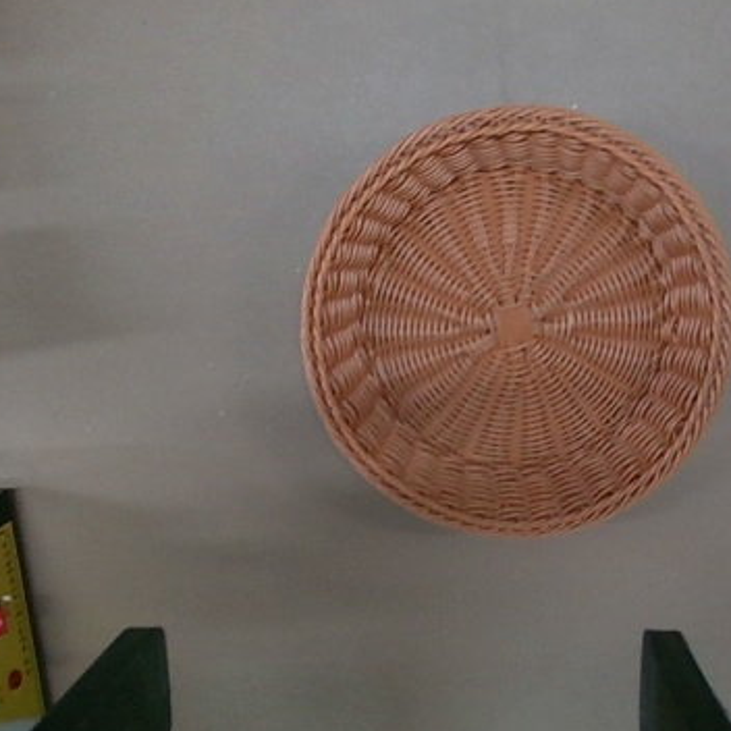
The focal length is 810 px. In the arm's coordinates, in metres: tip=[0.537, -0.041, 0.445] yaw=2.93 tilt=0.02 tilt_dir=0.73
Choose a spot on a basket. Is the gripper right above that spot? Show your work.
Basket: at (518, 318)
Going straight down, the gripper lands at: (457, 348)
Gap right in the picture ≈ 0.045 m
Gap up in the picture ≈ 0.021 m
Picture right, in the arm's axes = (cos(yaw), sin(yaw)) = (cos(2.93), sin(2.93)) = (-0.978, 0.210)
Picture up, in the arm's axes = (-sin(yaw), cos(yaw)) = (-0.210, -0.978)
Move = gap right × picture right + gap up × picture up = 0.045 × (-0.978, 0.210) + 0.021 × (-0.210, -0.978) = (-0.048, -0.011) m
New position = tip + move = (0.537, -0.041) + (-0.048, -0.011) = (0.489, -0.052) m
Length of the move = √((-0.048)² + (-0.011)²) = 0.049 m
Lined up (within 0.02 m)? 0.049 ≥ 0.02, so no
